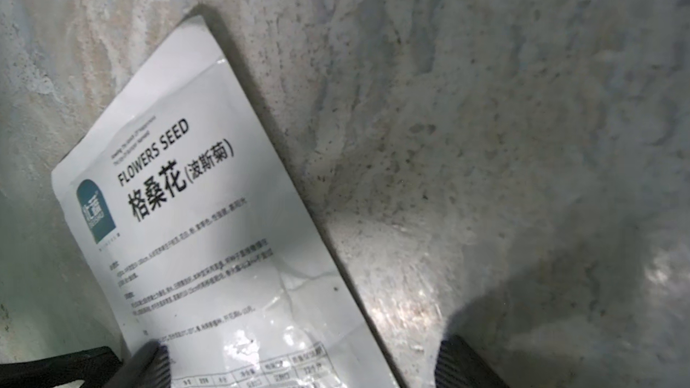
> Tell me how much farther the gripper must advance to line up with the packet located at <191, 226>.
Roughly 4.0 centimetres
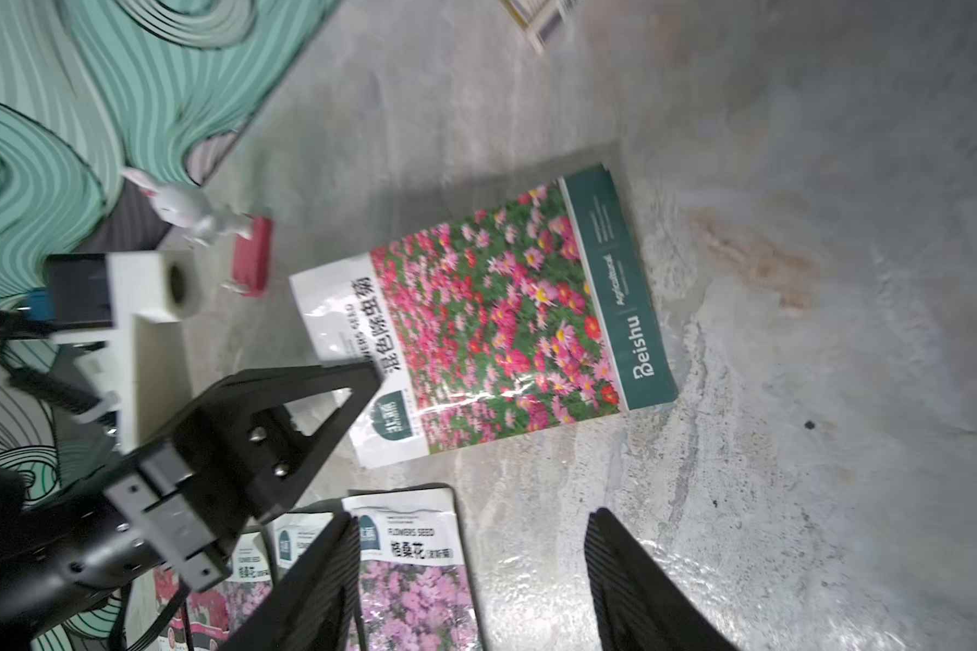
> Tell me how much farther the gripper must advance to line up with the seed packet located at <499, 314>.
Roughly 10.6 centimetres
